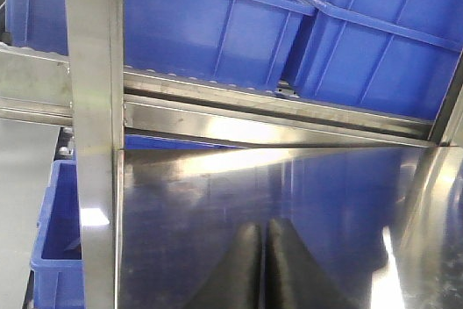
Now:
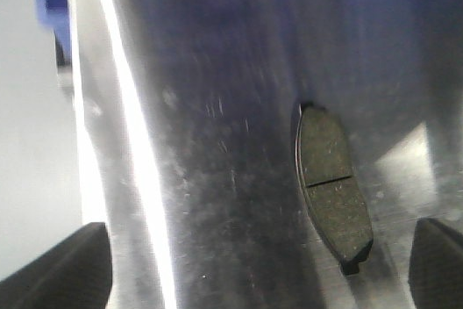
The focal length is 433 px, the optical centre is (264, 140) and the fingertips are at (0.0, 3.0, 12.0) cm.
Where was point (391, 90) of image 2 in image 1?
[312, 271]
